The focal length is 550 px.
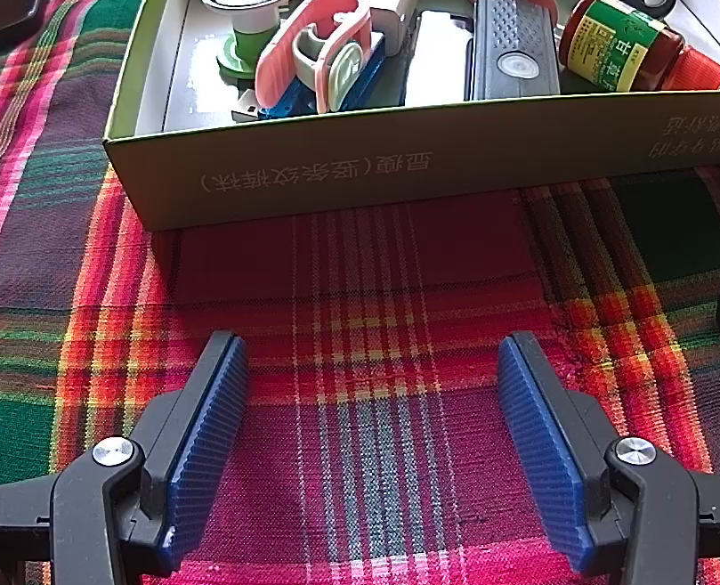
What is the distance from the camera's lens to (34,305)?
5.41 inches

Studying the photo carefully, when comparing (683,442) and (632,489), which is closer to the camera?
(632,489)

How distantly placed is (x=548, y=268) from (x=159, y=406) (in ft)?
0.334

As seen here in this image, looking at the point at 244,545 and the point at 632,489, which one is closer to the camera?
the point at 632,489

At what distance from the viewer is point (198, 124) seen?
0.169 m

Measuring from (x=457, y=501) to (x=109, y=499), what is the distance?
7.2 cm

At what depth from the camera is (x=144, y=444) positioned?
0.083m

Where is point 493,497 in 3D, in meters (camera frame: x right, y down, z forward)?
(0.029, 0.046, 0.113)

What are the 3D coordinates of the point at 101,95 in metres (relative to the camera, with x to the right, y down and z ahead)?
(-0.099, -0.071, 0.181)

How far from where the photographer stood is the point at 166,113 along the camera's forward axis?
171 mm

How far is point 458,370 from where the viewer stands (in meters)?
0.128

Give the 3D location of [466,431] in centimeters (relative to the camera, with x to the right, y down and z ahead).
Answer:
(2.4, 3.2, 12.0)

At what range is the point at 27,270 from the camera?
143 millimetres

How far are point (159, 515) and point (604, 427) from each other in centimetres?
7.1

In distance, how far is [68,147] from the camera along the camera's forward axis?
169 mm

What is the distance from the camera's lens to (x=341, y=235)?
5.80 inches

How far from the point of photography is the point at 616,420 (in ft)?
0.389

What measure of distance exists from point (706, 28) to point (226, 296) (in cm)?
23.7

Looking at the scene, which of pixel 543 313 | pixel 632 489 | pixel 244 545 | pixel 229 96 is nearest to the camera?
pixel 632 489

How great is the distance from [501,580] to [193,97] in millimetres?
172

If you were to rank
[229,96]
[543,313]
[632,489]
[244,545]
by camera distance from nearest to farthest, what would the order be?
[632,489]
[244,545]
[543,313]
[229,96]

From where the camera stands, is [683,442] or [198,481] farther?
[683,442]
